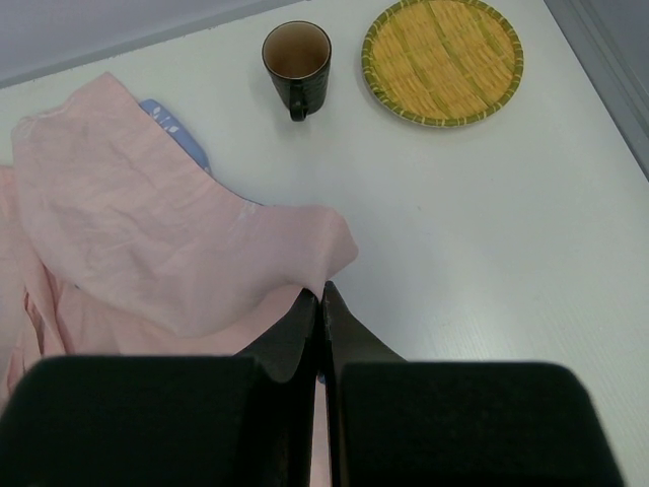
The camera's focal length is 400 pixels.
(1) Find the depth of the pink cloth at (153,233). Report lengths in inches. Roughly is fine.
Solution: 16
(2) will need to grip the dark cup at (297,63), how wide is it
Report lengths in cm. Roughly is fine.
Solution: 6
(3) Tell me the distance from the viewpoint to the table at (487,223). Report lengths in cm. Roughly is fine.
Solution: 41
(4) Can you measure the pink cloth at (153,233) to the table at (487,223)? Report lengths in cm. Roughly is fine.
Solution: 35
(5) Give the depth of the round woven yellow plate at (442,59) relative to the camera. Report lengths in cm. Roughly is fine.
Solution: 45
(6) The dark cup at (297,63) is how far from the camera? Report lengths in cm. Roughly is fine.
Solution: 43
